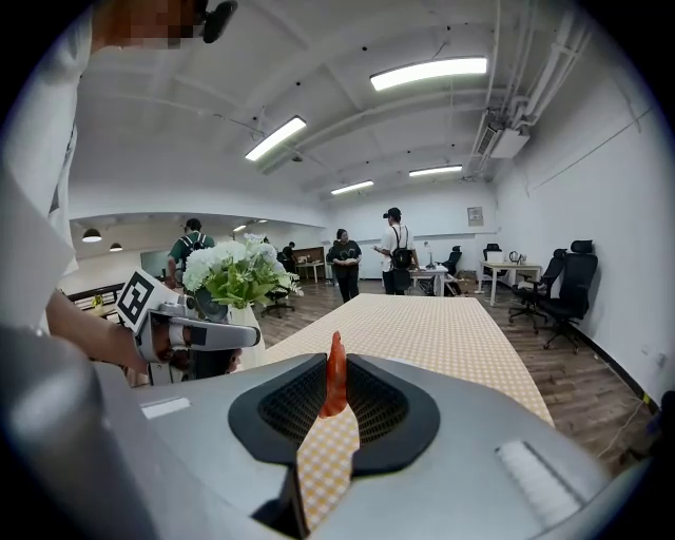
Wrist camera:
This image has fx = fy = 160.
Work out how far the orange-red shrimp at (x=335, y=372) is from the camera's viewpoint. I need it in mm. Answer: about 96 millimetres
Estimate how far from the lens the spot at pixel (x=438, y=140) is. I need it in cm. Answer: about 251.3 centimetres
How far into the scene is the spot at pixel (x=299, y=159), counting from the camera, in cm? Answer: about 241.6 centimetres
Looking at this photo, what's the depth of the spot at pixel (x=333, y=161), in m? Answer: about 3.549 metres
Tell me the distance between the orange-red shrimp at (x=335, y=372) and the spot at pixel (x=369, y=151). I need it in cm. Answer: about 427.3 centimetres
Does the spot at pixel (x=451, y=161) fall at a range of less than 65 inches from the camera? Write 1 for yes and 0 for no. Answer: 0
